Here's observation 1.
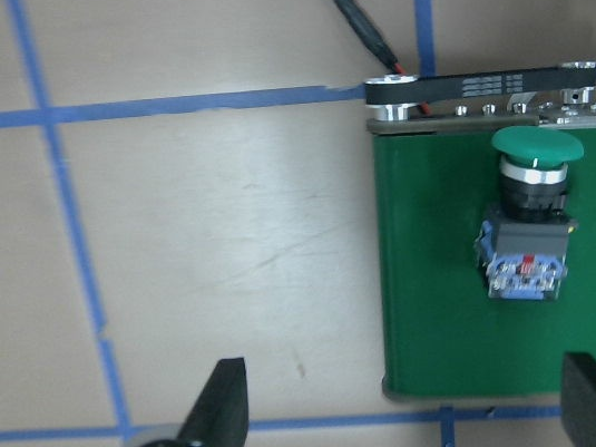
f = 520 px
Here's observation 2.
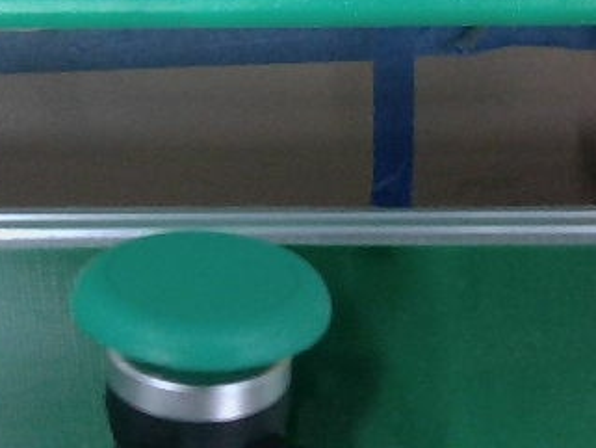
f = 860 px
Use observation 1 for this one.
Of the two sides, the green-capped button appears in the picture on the right.
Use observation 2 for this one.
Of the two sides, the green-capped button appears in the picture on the left.
